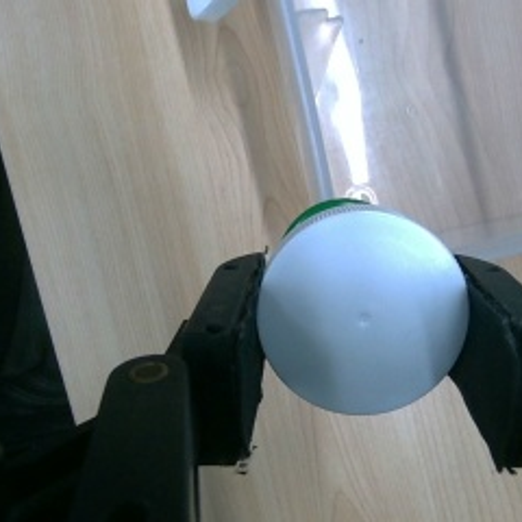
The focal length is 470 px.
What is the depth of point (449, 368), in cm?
8.8
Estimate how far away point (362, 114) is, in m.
0.27
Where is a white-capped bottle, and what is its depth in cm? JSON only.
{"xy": [359, 320], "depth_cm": 8.4}
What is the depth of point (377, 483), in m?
0.28
